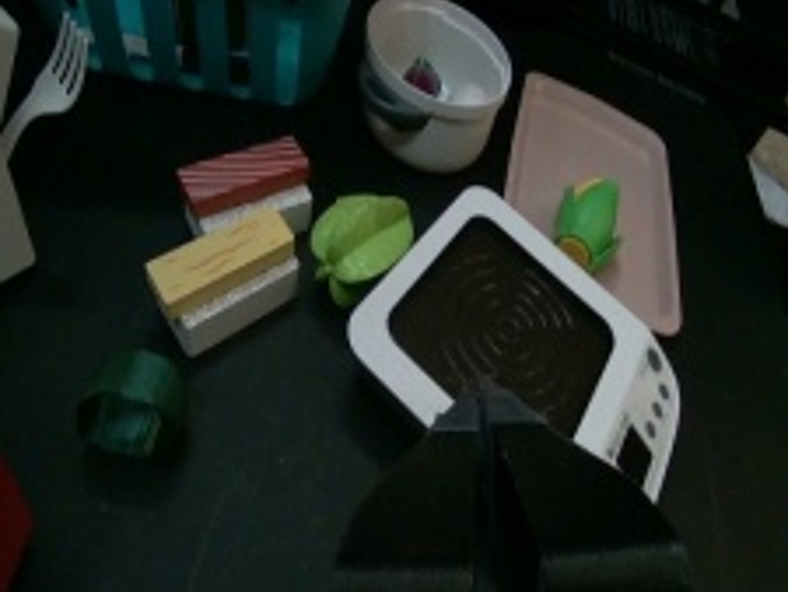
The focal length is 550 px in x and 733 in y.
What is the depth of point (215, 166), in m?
0.34
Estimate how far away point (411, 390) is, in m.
0.29
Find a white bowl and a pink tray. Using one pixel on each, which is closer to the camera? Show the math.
White bowl: at (446, 131), depth ≈ 41.5 cm
Pink tray: at (565, 138), depth ≈ 52.9 cm
Compare the depths: 41.5 < 52.9
Closer to the camera: white bowl
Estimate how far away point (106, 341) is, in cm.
29.3
